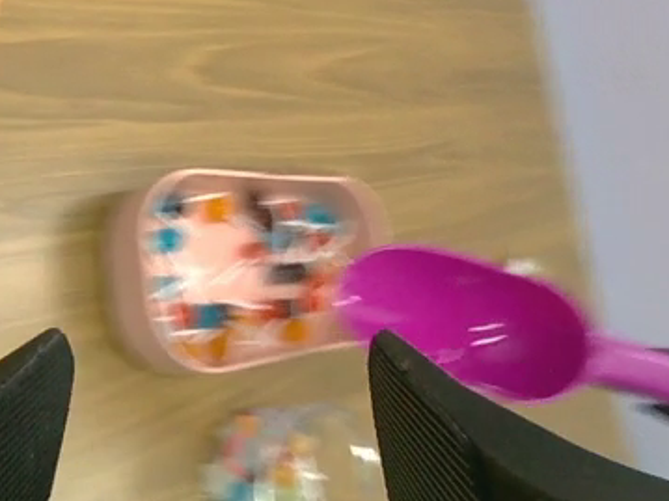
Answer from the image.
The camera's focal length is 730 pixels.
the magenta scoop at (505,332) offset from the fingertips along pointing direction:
10.4 cm
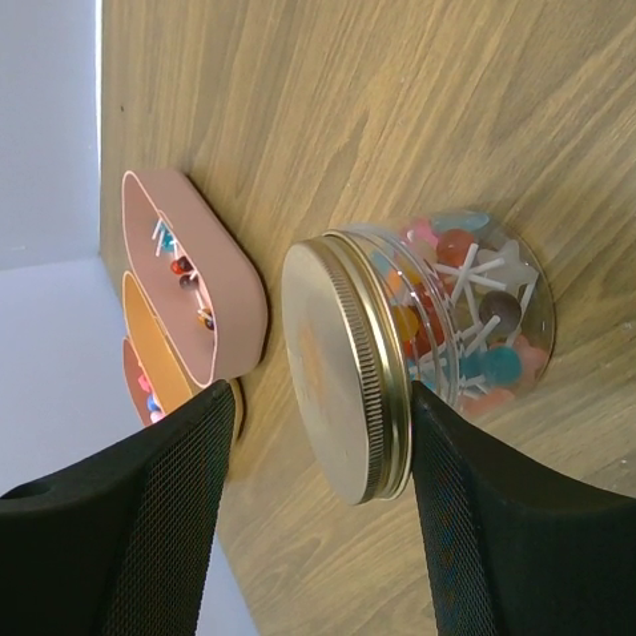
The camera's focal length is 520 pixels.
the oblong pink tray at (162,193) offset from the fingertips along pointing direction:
24.0 cm
